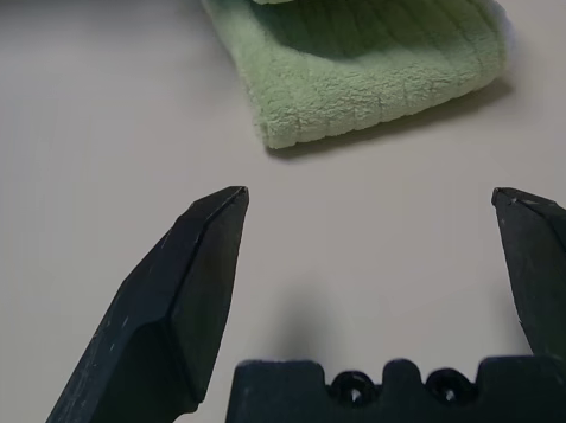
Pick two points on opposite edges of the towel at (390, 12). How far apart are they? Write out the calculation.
Real size ≈ 14.7 cm
Endpoints: (209, 14), (502, 11)
Size in the image = √((502 - 209)² + (14 - 11)²) = 293 px
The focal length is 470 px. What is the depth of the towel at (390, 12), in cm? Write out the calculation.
Distance = focal length · real size / size in the image = 470 · 14.7 / 293 = 23.6 cm
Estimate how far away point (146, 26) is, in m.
0.257
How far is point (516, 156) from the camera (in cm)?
19.8
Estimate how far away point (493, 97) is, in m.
0.221
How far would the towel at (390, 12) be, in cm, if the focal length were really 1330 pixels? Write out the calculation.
Distance = focal length · real size / size in the image = 1330 · 14.7 / 293 = 66.7 cm
